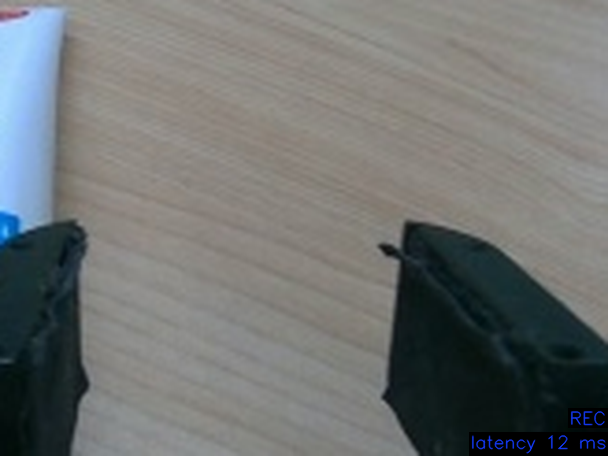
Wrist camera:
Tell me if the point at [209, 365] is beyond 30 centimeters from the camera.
no
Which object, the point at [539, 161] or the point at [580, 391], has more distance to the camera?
the point at [539, 161]
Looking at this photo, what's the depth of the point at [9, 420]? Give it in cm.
7.0 centimeters
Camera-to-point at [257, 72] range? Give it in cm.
23.7 centimeters
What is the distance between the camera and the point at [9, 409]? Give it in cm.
7.0 centimeters
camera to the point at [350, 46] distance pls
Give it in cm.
25.1 centimeters
